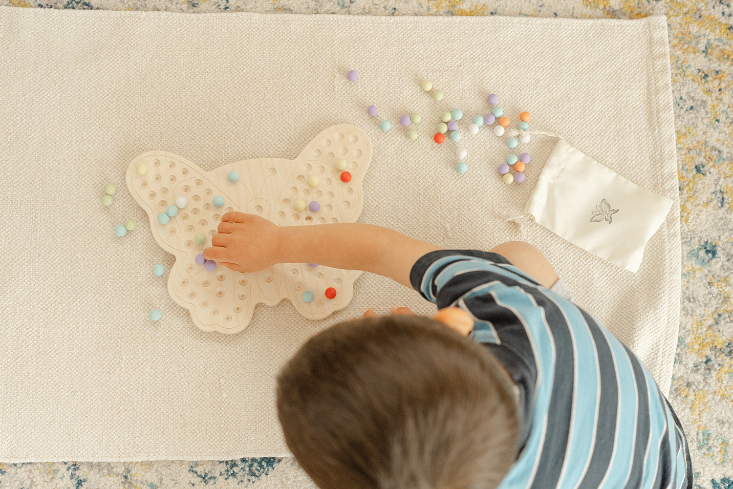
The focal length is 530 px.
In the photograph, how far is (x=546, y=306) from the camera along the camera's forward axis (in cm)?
52

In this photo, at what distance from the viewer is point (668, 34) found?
864 millimetres

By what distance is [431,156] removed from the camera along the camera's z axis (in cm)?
81

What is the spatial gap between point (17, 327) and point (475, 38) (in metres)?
0.80

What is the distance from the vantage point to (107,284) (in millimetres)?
772

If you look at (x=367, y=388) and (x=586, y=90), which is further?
(x=586, y=90)

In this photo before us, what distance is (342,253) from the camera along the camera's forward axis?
677 mm

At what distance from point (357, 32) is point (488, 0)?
22 centimetres

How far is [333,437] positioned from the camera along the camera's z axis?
0.40m

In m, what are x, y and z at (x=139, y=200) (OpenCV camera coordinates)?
(-0.33, -0.06, 0.76)

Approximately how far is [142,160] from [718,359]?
3.04ft

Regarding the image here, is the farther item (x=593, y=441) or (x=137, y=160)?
(x=137, y=160)

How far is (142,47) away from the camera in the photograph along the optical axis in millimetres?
798

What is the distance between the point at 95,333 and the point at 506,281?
1.91 ft

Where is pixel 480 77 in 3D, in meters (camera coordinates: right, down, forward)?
(0.18, -0.26, 0.83)

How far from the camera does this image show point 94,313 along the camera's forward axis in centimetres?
77

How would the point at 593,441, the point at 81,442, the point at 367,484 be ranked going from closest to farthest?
the point at 367,484
the point at 593,441
the point at 81,442

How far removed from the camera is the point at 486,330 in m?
0.50

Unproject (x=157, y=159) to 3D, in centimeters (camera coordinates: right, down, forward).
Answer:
(-30, -12, 77)

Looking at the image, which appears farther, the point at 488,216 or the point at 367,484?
the point at 488,216

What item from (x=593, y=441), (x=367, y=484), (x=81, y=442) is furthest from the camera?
(x=81, y=442)

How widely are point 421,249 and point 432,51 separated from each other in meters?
0.35

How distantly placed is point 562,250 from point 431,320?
0.43m
